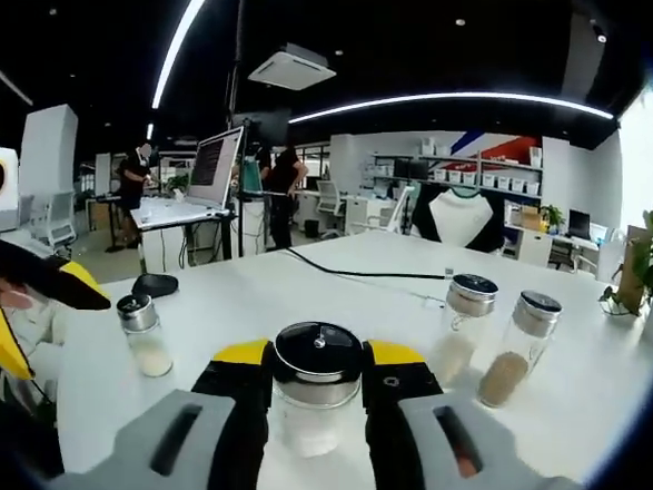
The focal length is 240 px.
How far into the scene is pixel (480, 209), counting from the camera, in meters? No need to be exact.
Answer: 0.92 m
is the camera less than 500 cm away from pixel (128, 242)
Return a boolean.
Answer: True
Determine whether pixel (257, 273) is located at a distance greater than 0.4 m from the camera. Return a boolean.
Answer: True
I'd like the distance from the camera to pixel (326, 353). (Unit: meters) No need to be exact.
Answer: 0.11 m
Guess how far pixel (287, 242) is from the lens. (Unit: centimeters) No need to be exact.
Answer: 250 cm
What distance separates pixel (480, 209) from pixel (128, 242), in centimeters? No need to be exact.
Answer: 436 cm
